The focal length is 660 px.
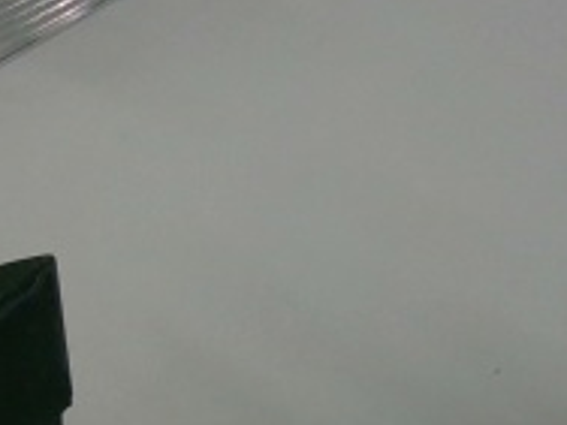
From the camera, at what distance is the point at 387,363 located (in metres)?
0.18

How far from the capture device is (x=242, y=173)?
24.4cm

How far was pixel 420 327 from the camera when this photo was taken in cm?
18.9

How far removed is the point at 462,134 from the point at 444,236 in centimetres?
5.1

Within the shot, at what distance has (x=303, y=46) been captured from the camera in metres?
0.29

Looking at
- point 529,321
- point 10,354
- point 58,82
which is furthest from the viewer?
point 58,82

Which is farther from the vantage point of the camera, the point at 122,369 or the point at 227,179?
the point at 227,179

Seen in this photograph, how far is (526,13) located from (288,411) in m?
0.21

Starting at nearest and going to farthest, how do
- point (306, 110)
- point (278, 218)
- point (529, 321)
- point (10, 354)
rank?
point (10, 354), point (529, 321), point (278, 218), point (306, 110)

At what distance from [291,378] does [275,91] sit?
133mm

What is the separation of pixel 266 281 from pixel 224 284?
0.01m

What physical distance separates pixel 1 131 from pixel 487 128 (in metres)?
0.20

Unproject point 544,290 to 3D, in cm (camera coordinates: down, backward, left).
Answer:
(2.4, -19.2, -7.9)

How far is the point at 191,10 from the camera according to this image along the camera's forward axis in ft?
1.07

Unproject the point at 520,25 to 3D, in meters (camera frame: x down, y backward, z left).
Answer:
(-0.082, -0.285, -0.104)

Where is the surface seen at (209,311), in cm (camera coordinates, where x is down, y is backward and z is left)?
(3.1, -20.3, 2.2)

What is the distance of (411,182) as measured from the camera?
229 millimetres

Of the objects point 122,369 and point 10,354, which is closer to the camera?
point 10,354

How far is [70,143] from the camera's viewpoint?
268mm

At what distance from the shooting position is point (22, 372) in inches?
3.12

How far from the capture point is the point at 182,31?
1.031 ft

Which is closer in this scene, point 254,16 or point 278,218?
point 278,218

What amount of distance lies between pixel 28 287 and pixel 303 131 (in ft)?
0.60
